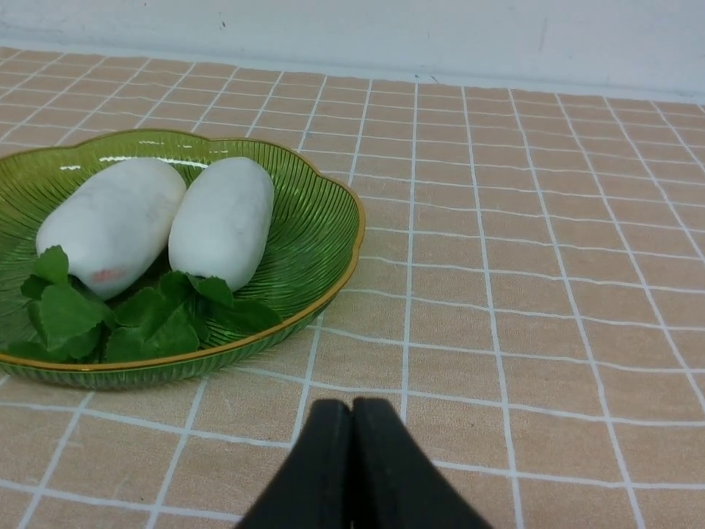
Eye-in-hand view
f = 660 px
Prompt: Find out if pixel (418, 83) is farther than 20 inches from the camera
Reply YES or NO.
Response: YES

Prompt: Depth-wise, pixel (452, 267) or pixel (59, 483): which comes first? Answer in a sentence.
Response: Comparing how far pixel (452, 267) and pixel (59, 483) are from the camera, the nearer is pixel (59, 483).

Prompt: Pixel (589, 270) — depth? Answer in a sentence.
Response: Along the camera's viewing axis, pixel (589, 270) is 17 inches out.

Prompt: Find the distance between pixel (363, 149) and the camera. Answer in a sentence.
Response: In this image, the depth of pixel (363, 149) is roughly 22 inches.

